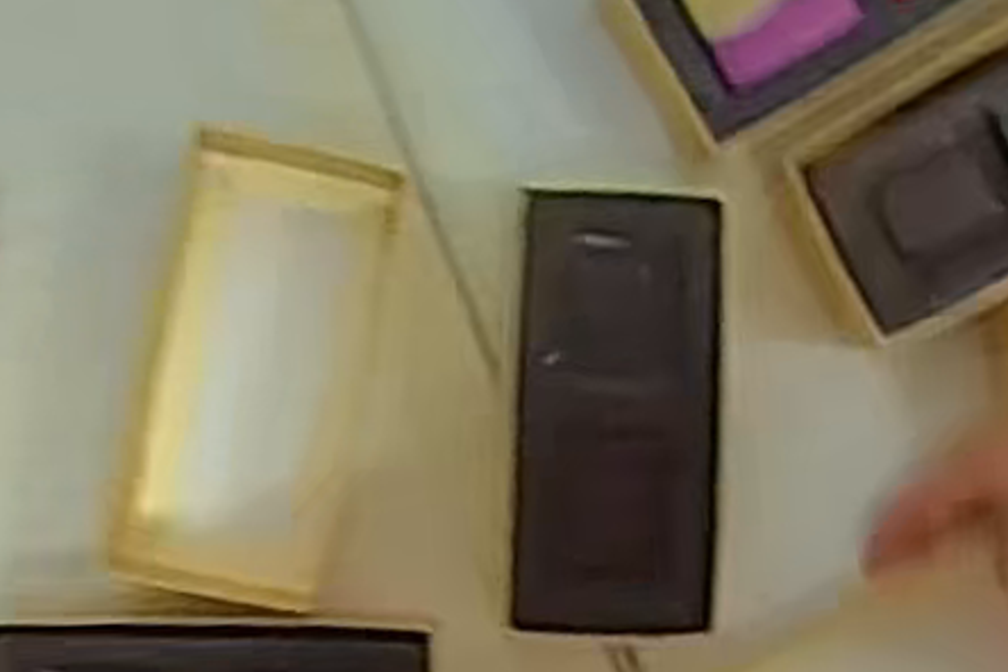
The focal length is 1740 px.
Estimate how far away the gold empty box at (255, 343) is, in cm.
45.3
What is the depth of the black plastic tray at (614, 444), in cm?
45.9
